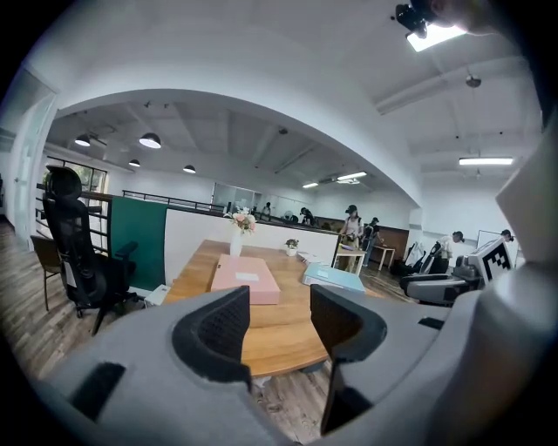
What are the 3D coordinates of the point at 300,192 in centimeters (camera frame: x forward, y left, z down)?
(599.3, -102.1, -134.5)

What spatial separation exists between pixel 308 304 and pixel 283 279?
21.4 centimetres

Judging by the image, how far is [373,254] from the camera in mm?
3974

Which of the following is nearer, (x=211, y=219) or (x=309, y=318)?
(x=309, y=318)

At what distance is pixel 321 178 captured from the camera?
17.742 feet

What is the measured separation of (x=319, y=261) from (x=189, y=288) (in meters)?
0.874

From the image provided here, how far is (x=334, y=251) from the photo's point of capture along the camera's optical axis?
1523 mm

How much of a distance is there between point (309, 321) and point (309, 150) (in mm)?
4546

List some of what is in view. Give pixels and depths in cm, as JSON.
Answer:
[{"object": "blue binder", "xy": [334, 277], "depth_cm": 64.9}, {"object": "pink binder", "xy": [246, 279], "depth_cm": 46.9}]

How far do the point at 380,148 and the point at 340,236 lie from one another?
70.79 inches

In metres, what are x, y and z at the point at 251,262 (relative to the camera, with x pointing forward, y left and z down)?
(0.650, 0.138, 0.215)

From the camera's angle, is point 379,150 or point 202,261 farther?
point 379,150

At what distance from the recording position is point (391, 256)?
3536 millimetres

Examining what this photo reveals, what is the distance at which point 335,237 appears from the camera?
4.916ft

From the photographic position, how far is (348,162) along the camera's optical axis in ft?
13.233

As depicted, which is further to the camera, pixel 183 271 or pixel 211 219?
pixel 211 219

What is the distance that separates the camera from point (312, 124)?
1.287m

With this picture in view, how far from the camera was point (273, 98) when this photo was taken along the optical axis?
1110 mm
